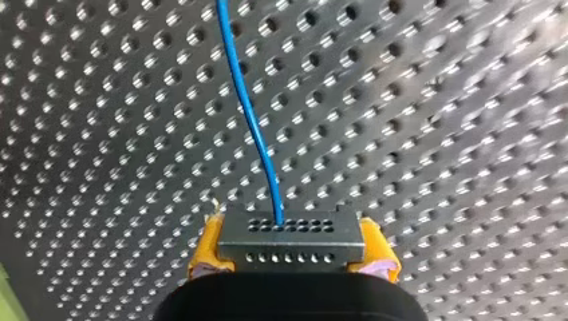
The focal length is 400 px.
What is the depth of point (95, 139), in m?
0.262
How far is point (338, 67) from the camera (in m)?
0.210
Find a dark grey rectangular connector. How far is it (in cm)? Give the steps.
Pixel: (316, 244)
Edges: (220, 239), (362, 239)
Span in pixels = 362 - 220 = 142 px
Physical span ≈ 3.9 cm
Depth = focal length · physical span / span in pixels = 400 · 3.9 / 142 = 11.0 cm
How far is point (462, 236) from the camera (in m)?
0.250
